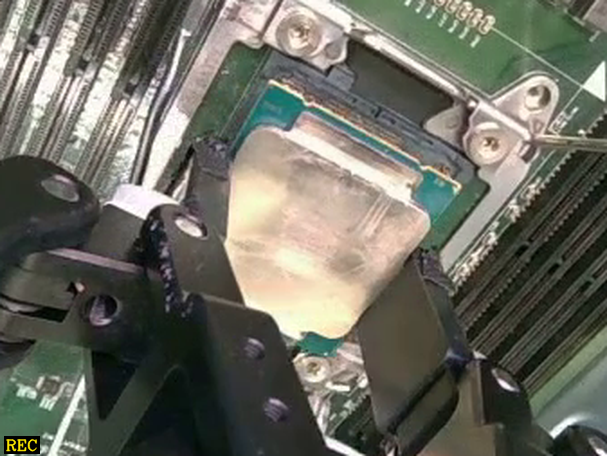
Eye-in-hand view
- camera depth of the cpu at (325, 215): 0.144 m
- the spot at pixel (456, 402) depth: 0.118 m
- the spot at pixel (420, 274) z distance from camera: 0.145 m
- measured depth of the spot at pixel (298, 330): 0.160 m
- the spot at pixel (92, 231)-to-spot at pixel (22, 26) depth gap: 0.029 m
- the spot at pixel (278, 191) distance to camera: 0.142 m
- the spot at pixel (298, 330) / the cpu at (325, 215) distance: 0.030 m
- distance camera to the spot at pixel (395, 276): 0.153 m
